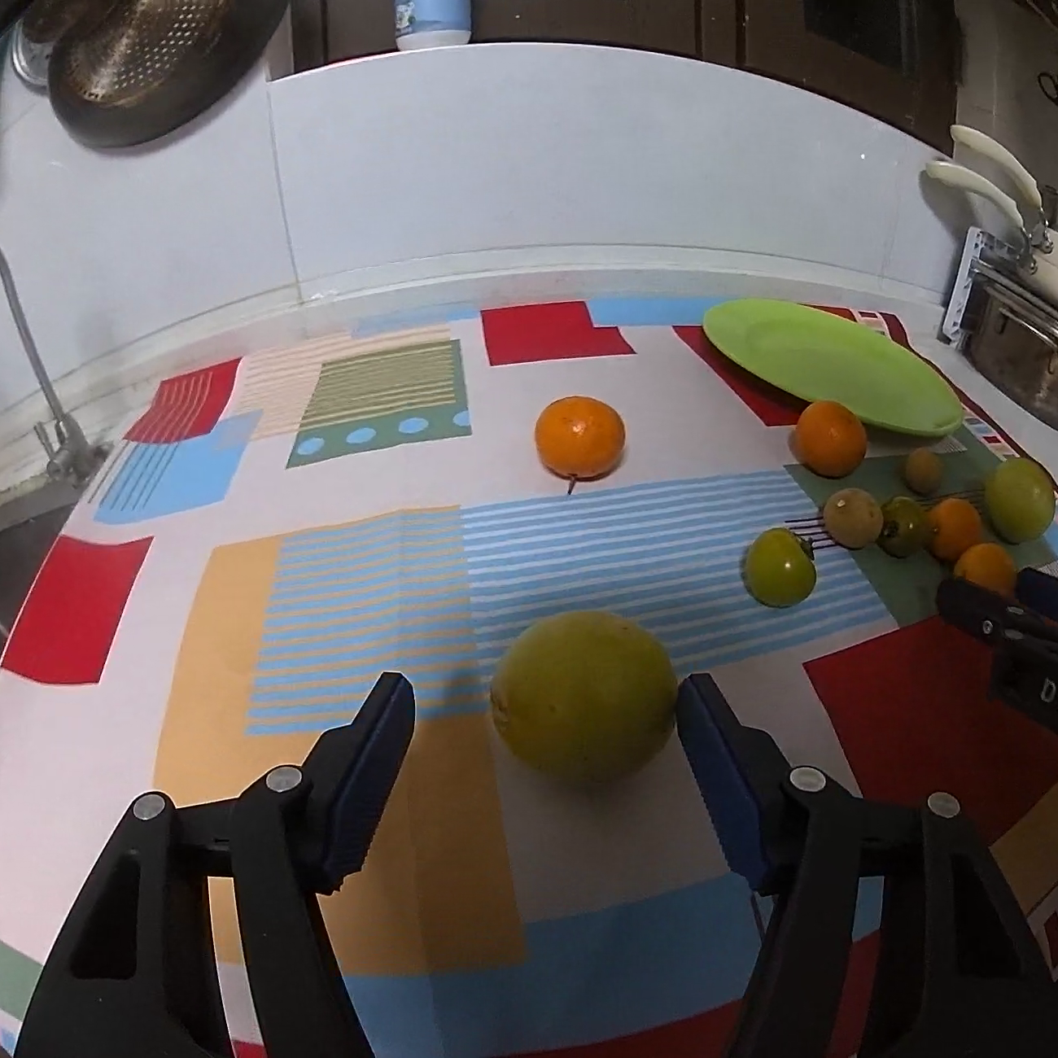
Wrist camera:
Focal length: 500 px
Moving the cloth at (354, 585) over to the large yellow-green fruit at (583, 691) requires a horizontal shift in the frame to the right.
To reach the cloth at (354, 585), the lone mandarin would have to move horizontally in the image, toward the left.
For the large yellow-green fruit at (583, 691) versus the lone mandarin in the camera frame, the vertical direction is down.
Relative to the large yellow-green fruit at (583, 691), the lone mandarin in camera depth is farther.
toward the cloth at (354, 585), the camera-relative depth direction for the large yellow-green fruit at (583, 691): farther
